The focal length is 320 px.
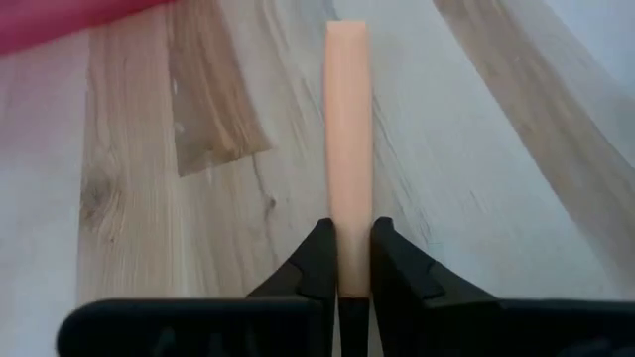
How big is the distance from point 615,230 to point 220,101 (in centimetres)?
13.6

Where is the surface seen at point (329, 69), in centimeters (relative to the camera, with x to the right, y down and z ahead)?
(0.4, -4.0, 11.7)

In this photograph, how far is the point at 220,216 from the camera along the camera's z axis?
0.348 ft

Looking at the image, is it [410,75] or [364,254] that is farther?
[410,75]

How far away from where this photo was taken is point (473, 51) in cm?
12.0

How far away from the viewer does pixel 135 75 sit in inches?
5.10

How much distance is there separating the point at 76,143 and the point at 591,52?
0.193m

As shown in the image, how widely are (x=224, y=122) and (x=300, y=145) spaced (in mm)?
30

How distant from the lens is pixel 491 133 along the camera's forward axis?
0.355 feet

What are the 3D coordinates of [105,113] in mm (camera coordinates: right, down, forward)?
(-83, -26, 124)

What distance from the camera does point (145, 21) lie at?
14.0cm

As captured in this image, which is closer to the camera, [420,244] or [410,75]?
[420,244]

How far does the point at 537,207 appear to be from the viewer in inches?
3.90

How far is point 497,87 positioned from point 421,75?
0.088ft

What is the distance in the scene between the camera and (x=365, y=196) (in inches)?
3.98

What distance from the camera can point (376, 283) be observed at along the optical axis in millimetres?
90
